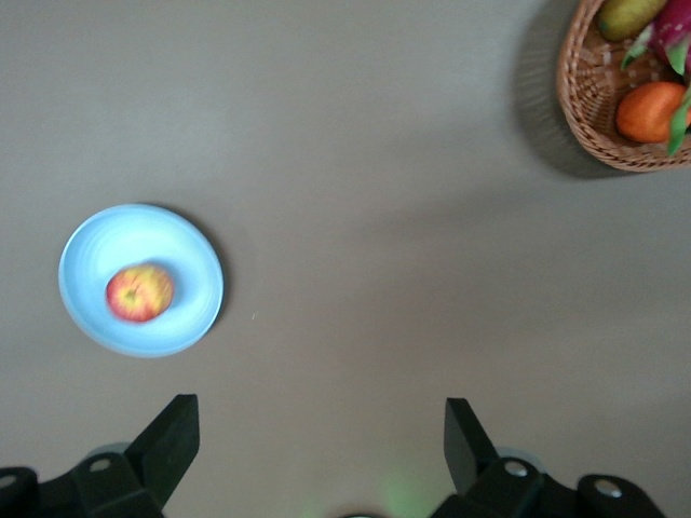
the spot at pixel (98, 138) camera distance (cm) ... 49.8
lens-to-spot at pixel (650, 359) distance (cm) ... 65.2
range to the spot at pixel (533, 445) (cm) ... 67.9
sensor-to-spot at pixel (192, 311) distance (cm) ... 55.7
